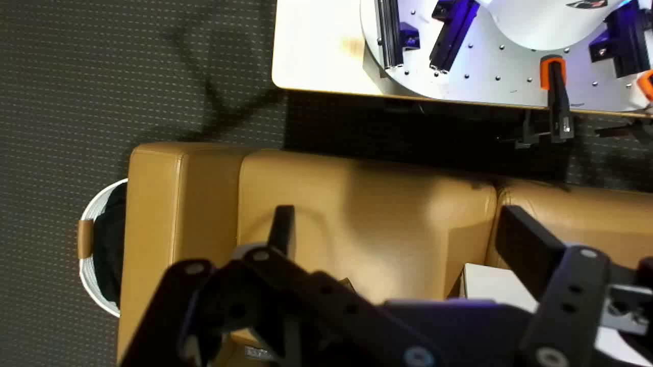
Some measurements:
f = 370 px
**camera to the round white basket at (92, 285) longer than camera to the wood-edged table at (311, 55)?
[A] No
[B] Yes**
[B] Yes

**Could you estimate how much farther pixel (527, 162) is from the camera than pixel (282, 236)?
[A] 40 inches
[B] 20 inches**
[A] 40 inches

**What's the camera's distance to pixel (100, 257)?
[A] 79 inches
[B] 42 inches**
[B] 42 inches

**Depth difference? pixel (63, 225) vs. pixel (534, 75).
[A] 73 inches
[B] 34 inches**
[B] 34 inches

